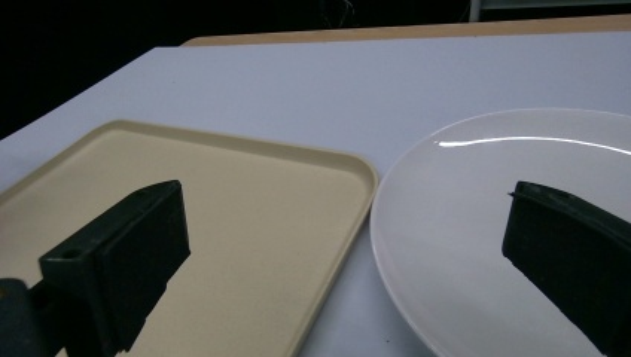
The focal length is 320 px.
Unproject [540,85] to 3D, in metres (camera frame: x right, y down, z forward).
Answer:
(0.201, -0.083, 0.286)

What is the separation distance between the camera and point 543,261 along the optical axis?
0.254 feet

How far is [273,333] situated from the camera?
0.18m

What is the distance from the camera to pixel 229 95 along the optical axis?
409 millimetres

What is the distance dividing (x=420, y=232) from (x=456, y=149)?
2.98 inches

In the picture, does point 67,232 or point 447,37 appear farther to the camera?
point 447,37

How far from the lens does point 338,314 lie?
176mm

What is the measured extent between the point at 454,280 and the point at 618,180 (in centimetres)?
12.0

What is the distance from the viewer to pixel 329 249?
206 millimetres

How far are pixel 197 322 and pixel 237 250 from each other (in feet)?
0.17

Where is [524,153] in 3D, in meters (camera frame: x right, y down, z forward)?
(0.143, -0.017, 0.219)

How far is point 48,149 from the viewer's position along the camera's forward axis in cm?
42.1

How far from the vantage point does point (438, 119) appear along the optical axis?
0.924 ft

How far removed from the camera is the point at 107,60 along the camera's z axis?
43.43 inches

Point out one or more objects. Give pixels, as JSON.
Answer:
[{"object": "plate", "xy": [503, 213]}]

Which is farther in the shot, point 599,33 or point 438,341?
point 599,33

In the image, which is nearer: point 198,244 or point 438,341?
point 438,341

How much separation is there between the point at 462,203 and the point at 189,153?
0.844ft
